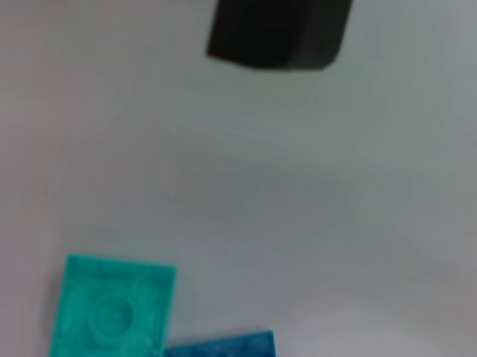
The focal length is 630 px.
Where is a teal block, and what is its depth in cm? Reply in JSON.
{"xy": [116, 310], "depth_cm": 18.3}
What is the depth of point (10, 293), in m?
0.190
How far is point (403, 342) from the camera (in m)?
0.196
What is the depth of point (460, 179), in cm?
21.0
